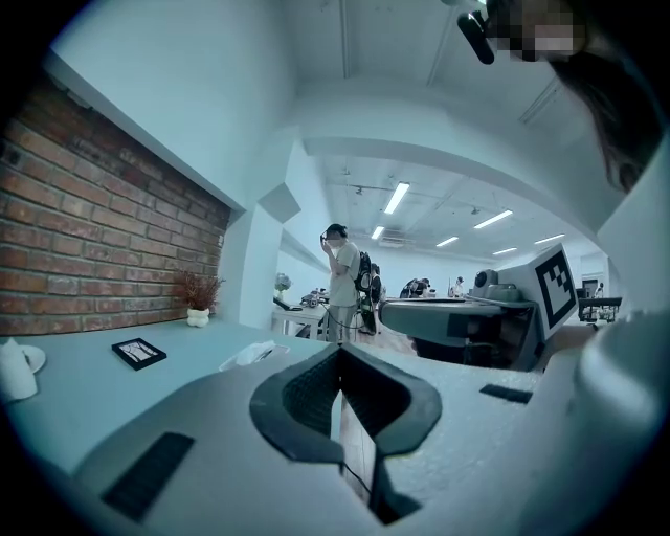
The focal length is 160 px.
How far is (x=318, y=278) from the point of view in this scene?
3902mm

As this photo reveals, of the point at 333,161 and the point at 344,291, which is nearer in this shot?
the point at 344,291

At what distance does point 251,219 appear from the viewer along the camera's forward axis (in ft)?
2.873

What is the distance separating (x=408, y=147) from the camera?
39.58 inches

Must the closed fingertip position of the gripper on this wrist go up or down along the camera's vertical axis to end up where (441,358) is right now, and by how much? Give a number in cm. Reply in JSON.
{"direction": "down", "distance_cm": 3.8}

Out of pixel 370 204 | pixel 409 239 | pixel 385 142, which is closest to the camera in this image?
pixel 385 142

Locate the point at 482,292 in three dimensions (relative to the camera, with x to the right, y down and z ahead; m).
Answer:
(0.150, 0.026, 0.128)

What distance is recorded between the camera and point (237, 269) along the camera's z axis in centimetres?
85.1

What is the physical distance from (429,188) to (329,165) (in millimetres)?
1989

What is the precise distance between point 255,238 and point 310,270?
2.192 m

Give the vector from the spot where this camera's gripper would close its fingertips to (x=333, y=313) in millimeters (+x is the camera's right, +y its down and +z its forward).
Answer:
(-40, 443, 1532)

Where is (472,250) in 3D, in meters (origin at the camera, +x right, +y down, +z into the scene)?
(4.423, -0.531, 4.197)

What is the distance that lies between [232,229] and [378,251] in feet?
13.631

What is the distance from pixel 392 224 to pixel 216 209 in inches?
176.93

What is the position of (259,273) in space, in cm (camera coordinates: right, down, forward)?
(-52.2, 4.6, 100.5)

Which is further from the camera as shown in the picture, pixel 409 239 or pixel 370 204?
pixel 409 239

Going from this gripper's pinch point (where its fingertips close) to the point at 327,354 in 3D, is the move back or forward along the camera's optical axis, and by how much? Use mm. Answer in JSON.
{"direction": "back", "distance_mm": 18}

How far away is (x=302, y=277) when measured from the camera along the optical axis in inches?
104.18

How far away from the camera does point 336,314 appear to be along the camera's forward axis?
5.350 ft

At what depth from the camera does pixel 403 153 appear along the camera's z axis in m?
1.085

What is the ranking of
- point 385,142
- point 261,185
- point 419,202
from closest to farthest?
point 261,185, point 385,142, point 419,202

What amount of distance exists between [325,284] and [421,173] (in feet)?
10.819

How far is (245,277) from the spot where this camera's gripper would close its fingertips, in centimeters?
93.6

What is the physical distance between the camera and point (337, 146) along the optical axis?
110.5 centimetres

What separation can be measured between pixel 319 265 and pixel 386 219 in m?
2.350

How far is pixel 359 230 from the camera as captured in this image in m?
4.663

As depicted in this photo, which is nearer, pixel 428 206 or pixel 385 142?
pixel 385 142
